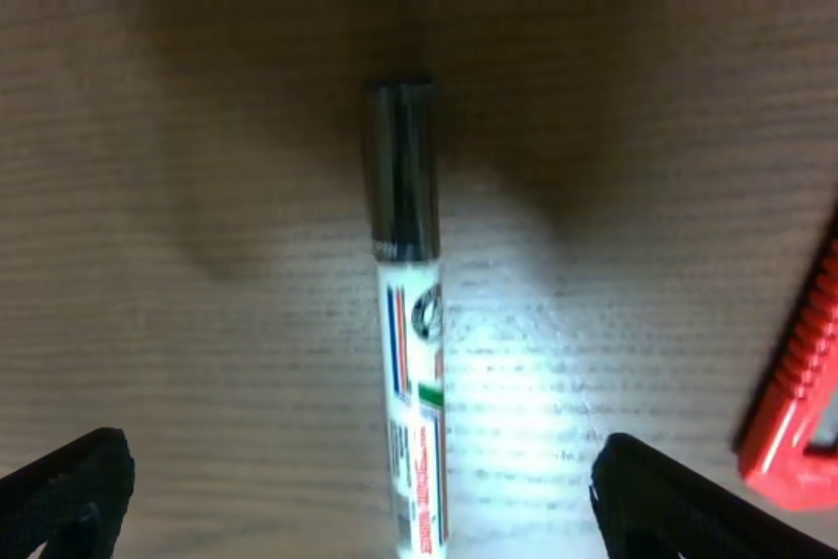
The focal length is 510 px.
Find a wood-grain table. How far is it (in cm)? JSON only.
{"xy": [92, 233], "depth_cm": 13.0}
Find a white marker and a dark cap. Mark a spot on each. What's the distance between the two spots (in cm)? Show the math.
White marker: at (412, 387), depth ≈ 11.7 cm
Dark cap: at (401, 163), depth ≈ 10.2 cm
Offset across the image ≈ 4.8 cm
Depth offset = 11.7 − 10.2 = 1.5 cm
Straight-line distance = √(offset across the image² + depth offset²) = √(4.8² + 1.5²) = 5.0 cm
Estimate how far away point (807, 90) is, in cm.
9.7
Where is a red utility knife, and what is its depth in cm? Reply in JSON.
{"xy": [806, 406], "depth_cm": 11.4}
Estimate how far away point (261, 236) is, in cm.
12.4
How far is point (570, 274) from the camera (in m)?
0.118
